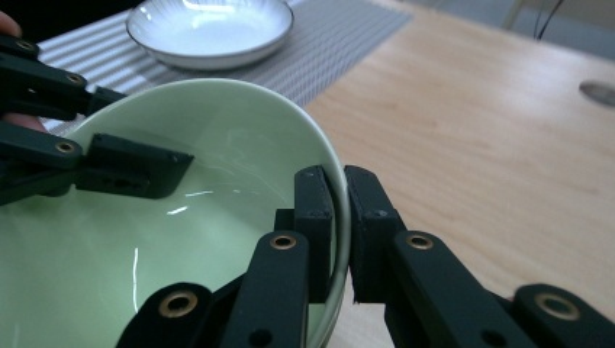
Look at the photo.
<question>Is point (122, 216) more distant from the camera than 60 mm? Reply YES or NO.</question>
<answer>YES</answer>
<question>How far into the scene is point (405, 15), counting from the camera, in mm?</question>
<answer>445</answer>
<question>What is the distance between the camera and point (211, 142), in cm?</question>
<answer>14.0</answer>
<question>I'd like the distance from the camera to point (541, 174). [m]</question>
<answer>0.261</answer>
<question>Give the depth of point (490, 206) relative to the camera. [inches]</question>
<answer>9.4</answer>
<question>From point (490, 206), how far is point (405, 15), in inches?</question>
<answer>12.8</answer>
